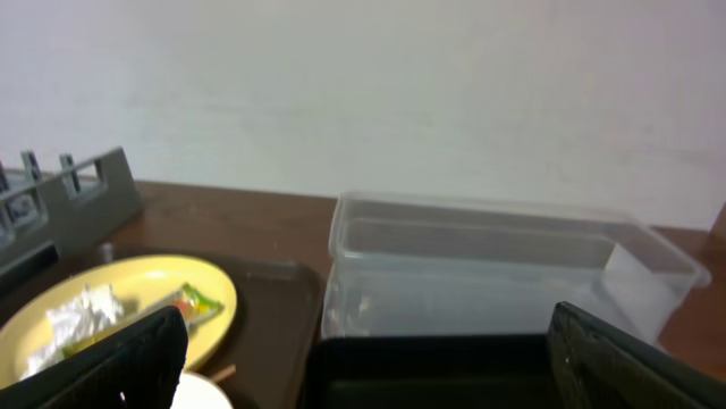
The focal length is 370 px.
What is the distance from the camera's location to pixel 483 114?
1.866ft

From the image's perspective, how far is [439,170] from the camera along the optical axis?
0.61m

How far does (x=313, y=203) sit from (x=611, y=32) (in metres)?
0.50

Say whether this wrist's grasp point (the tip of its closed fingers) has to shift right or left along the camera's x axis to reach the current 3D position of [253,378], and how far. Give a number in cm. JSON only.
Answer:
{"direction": "left", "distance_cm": 8.6}

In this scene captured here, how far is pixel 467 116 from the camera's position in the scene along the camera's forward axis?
57.2cm

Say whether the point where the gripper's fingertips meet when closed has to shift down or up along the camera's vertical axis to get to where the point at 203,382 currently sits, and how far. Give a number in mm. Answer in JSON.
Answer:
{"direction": "down", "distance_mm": 83}

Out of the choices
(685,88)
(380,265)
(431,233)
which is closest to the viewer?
(380,265)

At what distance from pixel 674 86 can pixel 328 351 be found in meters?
0.61

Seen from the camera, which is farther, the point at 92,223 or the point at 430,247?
the point at 92,223

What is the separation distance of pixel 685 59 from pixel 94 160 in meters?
0.82

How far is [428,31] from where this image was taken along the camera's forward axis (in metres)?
0.53

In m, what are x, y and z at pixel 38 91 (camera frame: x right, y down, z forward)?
(-0.539, -0.186, 0.611)

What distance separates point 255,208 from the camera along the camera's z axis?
0.58 meters

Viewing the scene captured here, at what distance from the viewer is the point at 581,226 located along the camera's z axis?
1.329 feet

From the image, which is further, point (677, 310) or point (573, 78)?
point (573, 78)

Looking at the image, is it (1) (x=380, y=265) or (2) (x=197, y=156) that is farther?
(2) (x=197, y=156)

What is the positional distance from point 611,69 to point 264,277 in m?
0.56

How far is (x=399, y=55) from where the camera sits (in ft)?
1.79

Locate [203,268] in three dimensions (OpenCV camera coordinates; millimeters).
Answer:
(-170, 72, 399)

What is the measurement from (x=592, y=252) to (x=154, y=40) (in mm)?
675

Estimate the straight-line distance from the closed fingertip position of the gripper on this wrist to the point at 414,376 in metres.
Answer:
0.25

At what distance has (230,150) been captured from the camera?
625 millimetres

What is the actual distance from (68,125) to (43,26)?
0.15m

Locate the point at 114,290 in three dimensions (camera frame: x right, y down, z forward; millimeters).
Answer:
(-252, 90, 374)

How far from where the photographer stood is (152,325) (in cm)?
8.5

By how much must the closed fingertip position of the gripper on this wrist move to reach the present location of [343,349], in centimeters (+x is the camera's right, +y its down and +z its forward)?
(-1.3, 8.3, 20.1)

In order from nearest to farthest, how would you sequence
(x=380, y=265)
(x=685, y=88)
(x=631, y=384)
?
(x=631, y=384) → (x=380, y=265) → (x=685, y=88)
